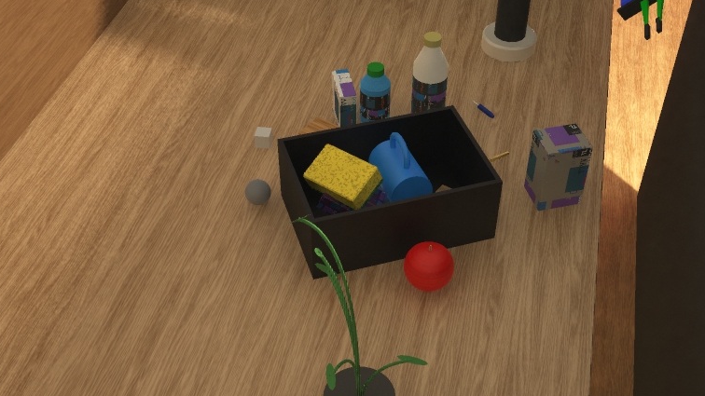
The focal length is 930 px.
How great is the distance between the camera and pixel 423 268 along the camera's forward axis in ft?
4.44

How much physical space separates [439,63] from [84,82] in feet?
2.28

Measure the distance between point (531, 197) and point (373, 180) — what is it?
305 millimetres

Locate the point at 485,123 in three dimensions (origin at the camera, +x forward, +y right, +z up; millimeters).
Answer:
(1699, 243, 136)

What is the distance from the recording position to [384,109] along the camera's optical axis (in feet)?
5.49

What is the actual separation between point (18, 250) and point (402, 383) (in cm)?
64.5

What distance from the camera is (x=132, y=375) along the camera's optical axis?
4.220 feet

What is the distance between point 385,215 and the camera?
1372mm

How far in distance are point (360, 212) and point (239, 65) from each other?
0.61 meters

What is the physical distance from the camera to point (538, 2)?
2.01 meters

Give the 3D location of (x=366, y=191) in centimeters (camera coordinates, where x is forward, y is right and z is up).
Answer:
(139.5, 2.0, 1.0)

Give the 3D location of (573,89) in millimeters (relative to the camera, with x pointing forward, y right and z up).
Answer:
(1775, 421, 207)

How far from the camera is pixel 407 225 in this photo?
1.40 m

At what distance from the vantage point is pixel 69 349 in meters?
1.32

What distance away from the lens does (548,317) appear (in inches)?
53.59

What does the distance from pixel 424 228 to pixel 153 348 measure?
1.435ft

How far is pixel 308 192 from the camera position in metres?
1.56

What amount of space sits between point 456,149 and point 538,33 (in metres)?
0.50
